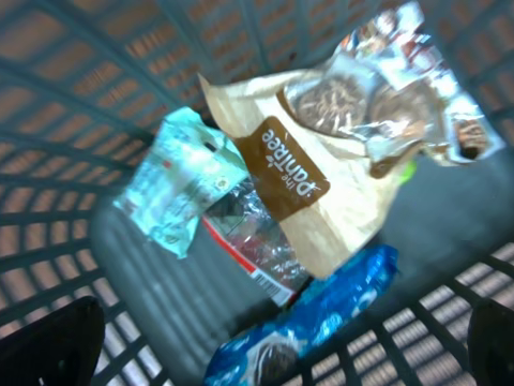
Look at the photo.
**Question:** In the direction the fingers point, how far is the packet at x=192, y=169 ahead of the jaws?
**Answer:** 18.2 cm along the approach axis.

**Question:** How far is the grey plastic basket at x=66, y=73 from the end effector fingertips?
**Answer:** About 16.0 cm from the grey plastic basket at x=66, y=73.

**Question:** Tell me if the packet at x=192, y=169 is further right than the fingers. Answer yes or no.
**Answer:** no

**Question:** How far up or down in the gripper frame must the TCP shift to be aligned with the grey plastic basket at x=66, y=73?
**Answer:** The up/down move of the end effector in its own frame that lines it up with the grey plastic basket at x=66, y=73 is 5.1 cm up.

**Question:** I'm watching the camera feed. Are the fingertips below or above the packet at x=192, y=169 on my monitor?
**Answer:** The fingertips appear below the packet at x=192, y=169 in the image.

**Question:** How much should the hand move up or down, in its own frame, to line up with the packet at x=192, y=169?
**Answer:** The up/down move of the end effector in its own frame that lines it up with the packet at x=192, y=169 is 3.0 cm down.

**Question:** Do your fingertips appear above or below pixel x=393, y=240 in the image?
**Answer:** In the image, the fingertips are below pixel x=393, y=240.

